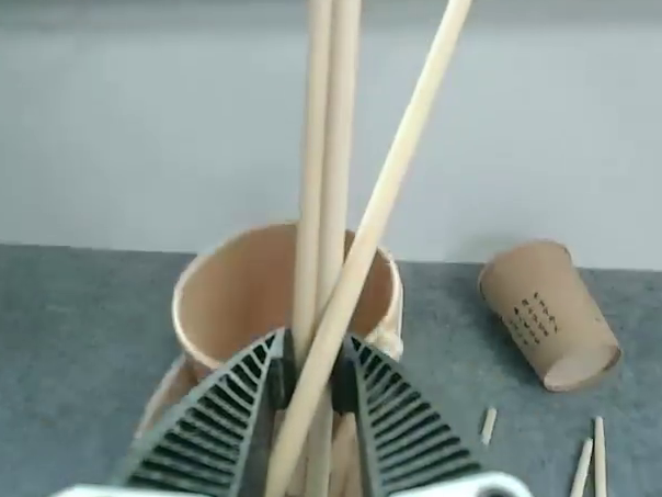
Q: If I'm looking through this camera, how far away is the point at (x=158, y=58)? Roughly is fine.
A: About 394 millimetres
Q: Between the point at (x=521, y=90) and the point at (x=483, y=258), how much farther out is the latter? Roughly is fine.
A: About 83 millimetres
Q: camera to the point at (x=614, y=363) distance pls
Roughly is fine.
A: About 324 millimetres
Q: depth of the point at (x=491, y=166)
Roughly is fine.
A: About 383 millimetres
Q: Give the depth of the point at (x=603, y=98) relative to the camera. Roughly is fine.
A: About 335 millimetres
